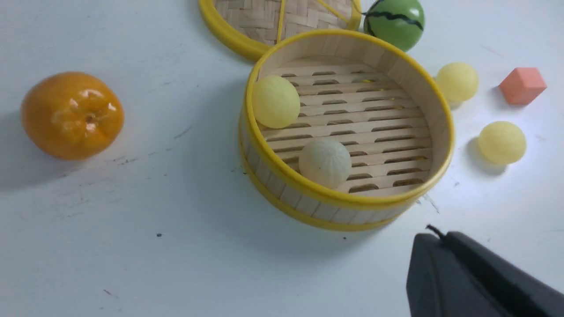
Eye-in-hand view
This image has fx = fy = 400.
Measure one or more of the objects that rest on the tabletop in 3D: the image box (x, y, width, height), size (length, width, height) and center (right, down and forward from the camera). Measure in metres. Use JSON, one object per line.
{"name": "orange pumpkin", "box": [21, 72, 103, 88], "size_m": [0.077, 0.059, 0.074], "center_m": [-0.185, -0.029, 0.366]}

